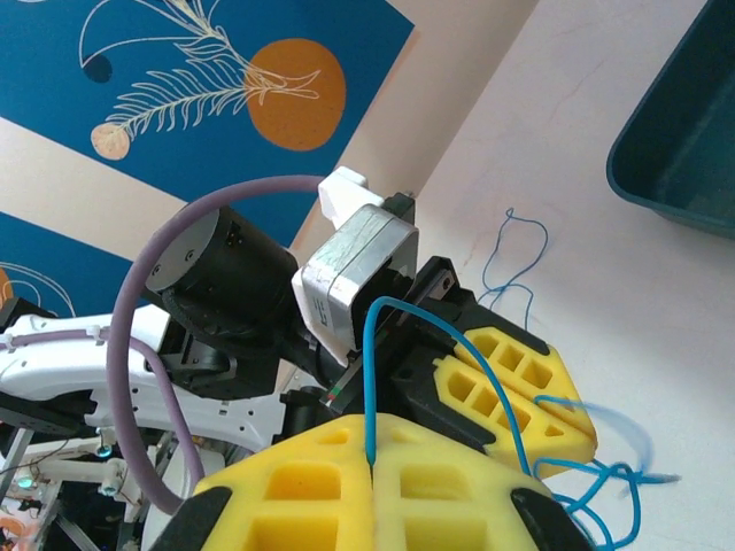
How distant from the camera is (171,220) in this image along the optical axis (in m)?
0.231

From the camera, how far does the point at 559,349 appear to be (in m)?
0.429

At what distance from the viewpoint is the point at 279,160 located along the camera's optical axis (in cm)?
71.1

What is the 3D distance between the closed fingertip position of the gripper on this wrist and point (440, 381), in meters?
0.093

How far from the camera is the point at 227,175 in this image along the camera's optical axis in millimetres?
694

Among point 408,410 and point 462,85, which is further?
point 462,85

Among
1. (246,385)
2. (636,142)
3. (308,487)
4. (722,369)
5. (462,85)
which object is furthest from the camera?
(462,85)

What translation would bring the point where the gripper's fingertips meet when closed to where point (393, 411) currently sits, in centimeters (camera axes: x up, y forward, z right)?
(-2.4, 9.8, 1.1)

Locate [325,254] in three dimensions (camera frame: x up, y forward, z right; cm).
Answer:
(0.7, 15.8, -1.4)

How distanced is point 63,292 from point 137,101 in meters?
0.308

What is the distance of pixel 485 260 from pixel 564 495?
0.278m

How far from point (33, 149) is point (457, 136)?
1.990ft

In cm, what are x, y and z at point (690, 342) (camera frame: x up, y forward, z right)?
(-5.1, 34.1, 24.9)

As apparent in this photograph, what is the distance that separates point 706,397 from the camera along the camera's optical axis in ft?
1.047

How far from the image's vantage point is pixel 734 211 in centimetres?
34.8

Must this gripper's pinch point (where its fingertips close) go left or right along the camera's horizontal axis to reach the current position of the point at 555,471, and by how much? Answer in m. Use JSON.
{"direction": "right", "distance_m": 0.071}

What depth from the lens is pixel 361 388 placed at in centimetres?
18.5

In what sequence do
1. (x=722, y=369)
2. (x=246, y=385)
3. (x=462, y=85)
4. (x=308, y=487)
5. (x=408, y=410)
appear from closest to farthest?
(x=308, y=487) < (x=408, y=410) < (x=246, y=385) < (x=722, y=369) < (x=462, y=85)

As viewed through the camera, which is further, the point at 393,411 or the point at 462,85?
the point at 462,85

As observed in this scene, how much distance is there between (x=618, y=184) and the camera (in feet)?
1.225

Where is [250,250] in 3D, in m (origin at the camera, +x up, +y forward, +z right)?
(0.012, 0.223, -0.057)

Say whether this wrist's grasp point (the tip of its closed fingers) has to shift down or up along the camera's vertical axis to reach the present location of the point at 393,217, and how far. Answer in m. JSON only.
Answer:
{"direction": "up", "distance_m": 0.055}

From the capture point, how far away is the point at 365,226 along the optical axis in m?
0.162

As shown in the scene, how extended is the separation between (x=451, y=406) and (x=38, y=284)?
71.5 cm

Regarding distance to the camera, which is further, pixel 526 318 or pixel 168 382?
pixel 526 318

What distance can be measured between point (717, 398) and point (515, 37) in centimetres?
66.9

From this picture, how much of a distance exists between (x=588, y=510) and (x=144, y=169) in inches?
26.38
